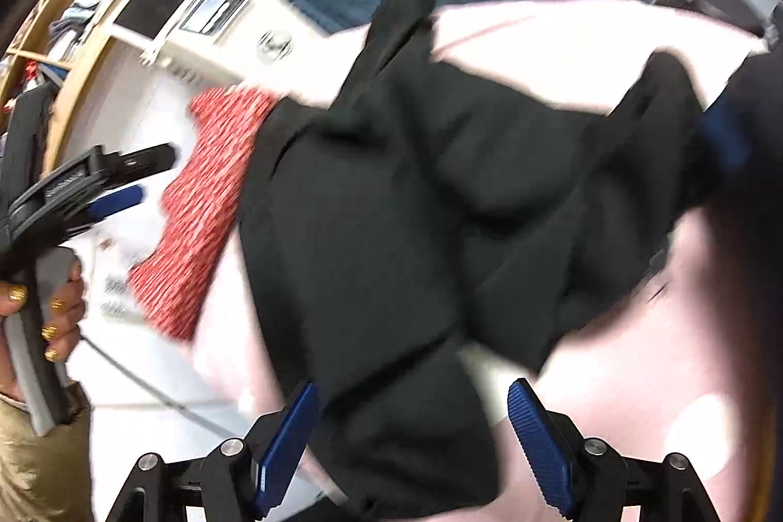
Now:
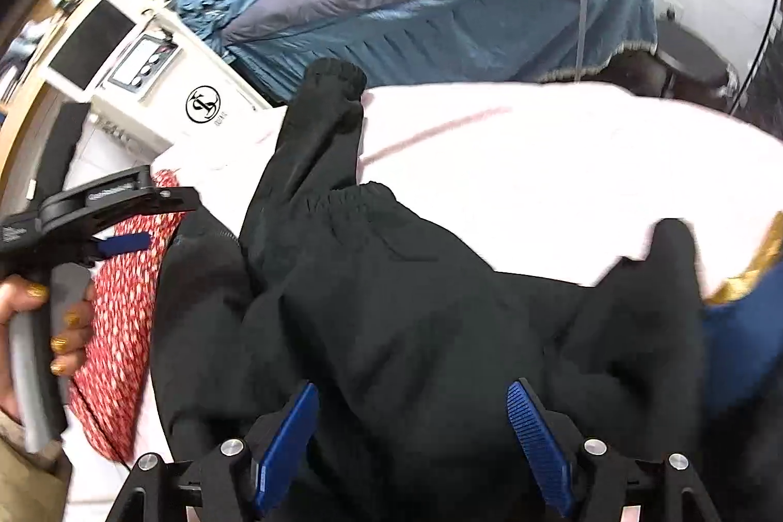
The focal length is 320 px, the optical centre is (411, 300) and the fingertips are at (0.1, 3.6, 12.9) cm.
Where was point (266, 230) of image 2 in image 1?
[358, 94]
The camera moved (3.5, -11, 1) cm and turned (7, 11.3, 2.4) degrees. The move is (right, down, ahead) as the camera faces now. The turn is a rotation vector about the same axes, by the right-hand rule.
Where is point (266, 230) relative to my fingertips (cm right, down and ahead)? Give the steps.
Match in image 1: (358, 94)
Lens distortion: too large to triangulate
Depth by eye ≈ 30.2 cm
Right of the camera ≈ -15.0 cm
Down from the camera ≈ -7.3 cm
From the fingertips = (right, down, depth) - fingertips = (-15.0, -7.3, 30.2) - (0.1, 3.6, 12.9) = (-15.1, -10.9, 17.3) cm
Between the fingers? no
